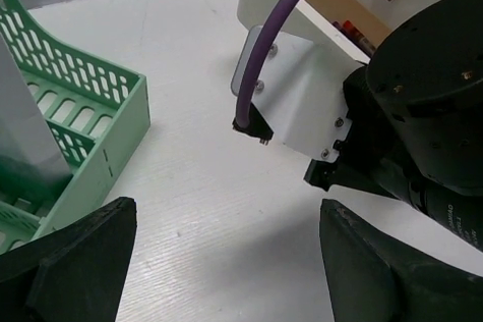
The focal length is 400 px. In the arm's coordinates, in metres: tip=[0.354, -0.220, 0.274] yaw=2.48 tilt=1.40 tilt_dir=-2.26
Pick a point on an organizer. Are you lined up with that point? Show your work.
Organizer: pixel (75, 107)
Going straight down, the gripper lands at: (186, 314)
Offset right in the picture ≈ -0.141 m
Offset up in the picture ≈ 0.216 m
Picture right, in the arm's axes = (cos(yaw), sin(yaw)) = (cos(2.48), sin(2.48)) = (-0.789, 0.614)
Picture up, in the arm's axes = (-sin(yaw), cos(yaw)) = (-0.614, -0.789)
Move = offset right × picture right + offset up × picture up = -0.141 × (-0.789, 0.614) + 0.216 × (-0.614, -0.789) = (-0.021, -0.257) m
Target = tip + move = (0.354, -0.220) + (-0.021, -0.257) = (0.333, -0.477) m
Length of the move = √((-0.021)² + (-0.257)²) = 0.258 m
Lined up (within 0.02 m)? 0.258 ≥ 0.02, so no
